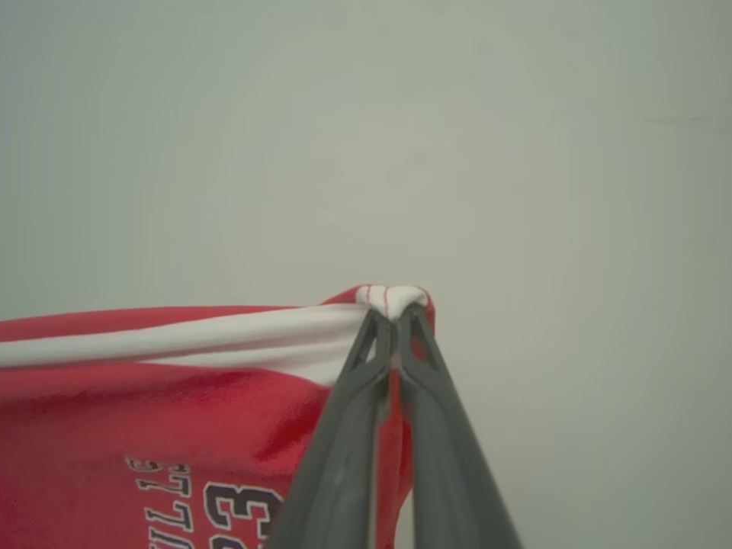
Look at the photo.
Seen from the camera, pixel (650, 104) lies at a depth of 37.1 cm.
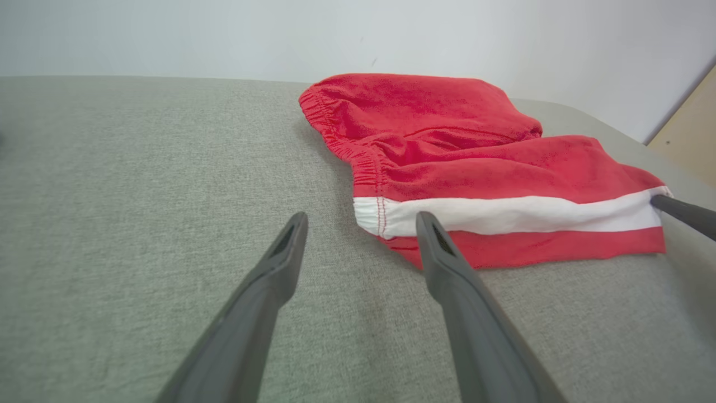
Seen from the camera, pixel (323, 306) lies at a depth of 12.6 cm.
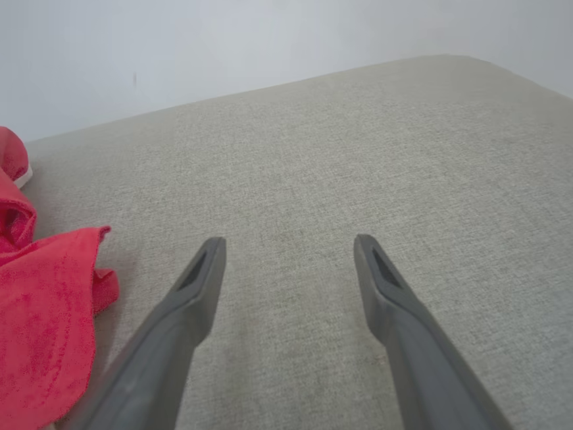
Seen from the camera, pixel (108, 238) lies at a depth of 18.5 cm.
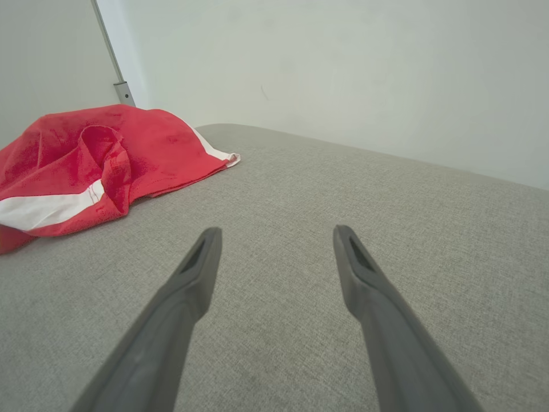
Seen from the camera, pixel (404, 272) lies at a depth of 17.6 cm.
